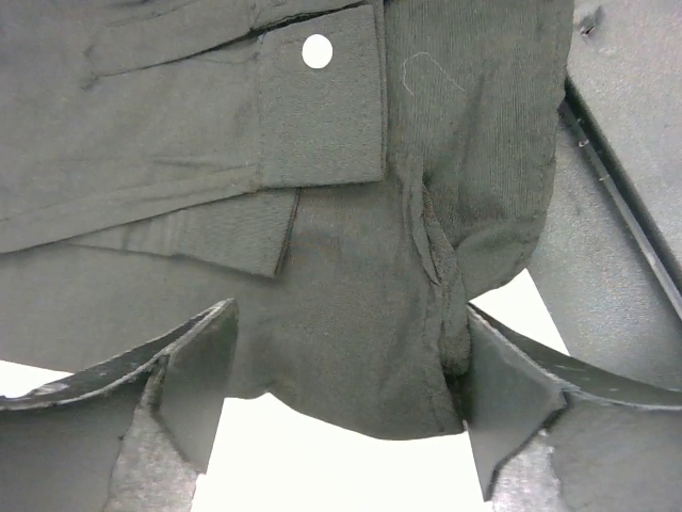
What vertical direction in the picture is the cloth seen at x=391, y=168 from the pale button seen at x=318, y=50, up or down?
Answer: Down.
Quick check: if the gripper pushes 14 centimetres straight ahead, do the fingertips go beyond the pale button seen at x=318, y=50?
Answer: Yes.
Horizontally, is the gripper on the left of the cloth seen at x=391, y=168?
Answer: Yes.
